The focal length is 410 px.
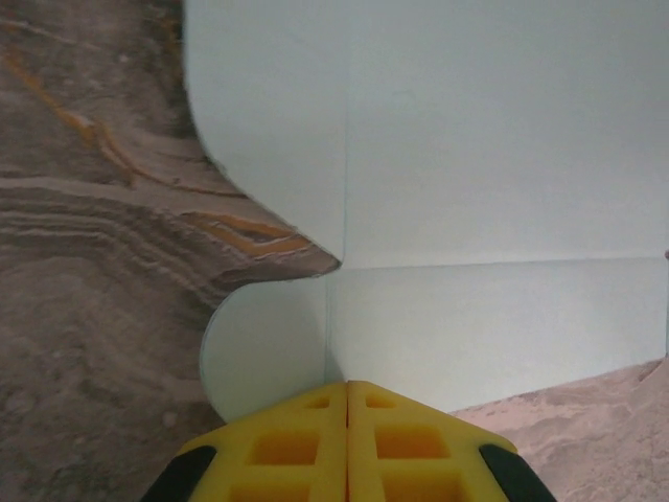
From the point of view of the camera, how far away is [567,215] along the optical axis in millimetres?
127

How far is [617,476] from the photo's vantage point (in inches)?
6.00

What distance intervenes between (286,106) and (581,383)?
0.431 feet

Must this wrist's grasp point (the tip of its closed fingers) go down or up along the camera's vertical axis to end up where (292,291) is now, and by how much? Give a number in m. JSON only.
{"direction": "up", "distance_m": 0.026}

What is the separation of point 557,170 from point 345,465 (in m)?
0.107

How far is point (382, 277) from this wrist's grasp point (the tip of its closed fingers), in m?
0.031

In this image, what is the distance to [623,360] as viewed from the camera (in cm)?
14.8

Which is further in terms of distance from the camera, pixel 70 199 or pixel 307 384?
pixel 307 384

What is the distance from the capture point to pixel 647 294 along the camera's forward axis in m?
0.150

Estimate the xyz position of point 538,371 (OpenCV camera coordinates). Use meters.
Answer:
(0.063, 0.038, 0.128)

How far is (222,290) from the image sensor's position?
0.082 meters

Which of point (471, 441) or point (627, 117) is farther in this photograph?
point (627, 117)

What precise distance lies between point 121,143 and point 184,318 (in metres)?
0.034

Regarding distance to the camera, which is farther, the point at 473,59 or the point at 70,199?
the point at 473,59

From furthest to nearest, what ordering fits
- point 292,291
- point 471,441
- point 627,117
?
point 627,117 → point 292,291 → point 471,441

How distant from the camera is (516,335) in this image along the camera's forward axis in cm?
12.2

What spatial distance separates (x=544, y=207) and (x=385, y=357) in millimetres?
67

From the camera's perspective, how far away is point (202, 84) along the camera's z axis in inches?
3.07

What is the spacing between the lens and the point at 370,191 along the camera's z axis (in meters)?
0.096

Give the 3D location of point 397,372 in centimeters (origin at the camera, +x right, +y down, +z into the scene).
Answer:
(1.5, 3.1, 10.3)

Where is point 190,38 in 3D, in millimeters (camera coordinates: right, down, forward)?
(-28, -40, 76)

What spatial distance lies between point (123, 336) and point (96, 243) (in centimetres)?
1.7

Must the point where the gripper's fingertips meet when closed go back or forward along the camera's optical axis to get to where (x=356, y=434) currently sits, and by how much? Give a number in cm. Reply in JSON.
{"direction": "back", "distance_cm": 2.6}

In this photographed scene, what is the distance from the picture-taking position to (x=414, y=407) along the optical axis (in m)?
0.075

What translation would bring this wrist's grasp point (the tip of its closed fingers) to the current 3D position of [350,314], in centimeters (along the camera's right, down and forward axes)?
(0.1, -2.0, 0.3)

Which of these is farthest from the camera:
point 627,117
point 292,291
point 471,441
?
point 627,117
